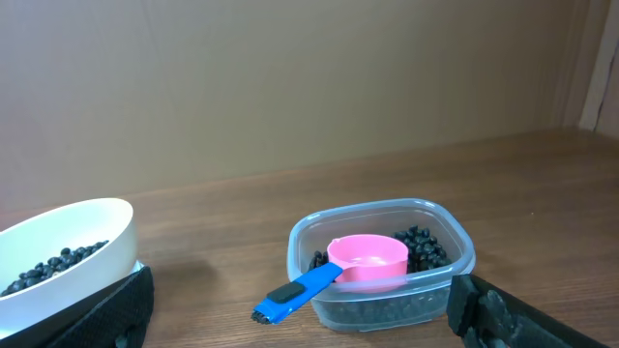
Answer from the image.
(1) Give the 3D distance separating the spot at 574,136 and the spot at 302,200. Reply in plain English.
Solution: Straight-line distance, the spot at 574,136 to the spot at 302,200: 52 centimetres.
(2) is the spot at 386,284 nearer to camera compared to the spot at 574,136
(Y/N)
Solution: Y
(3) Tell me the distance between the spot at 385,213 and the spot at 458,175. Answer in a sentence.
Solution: The distance separating the spot at 385,213 and the spot at 458,175 is roughly 25 centimetres.
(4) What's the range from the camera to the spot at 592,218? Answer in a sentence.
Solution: Seen from the camera, the spot at 592,218 lies at a depth of 37 centimetres.
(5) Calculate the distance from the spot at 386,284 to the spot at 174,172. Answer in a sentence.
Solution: The estimated distance from the spot at 174,172 to the spot at 386,284 is 53 centimetres.
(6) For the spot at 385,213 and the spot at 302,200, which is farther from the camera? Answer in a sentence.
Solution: Looking at the spot at 385,213 and the spot at 302,200, the one further back is the spot at 302,200.
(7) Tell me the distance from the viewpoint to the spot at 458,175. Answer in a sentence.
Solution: The distance between the lens and the spot at 458,175 is 52 centimetres.
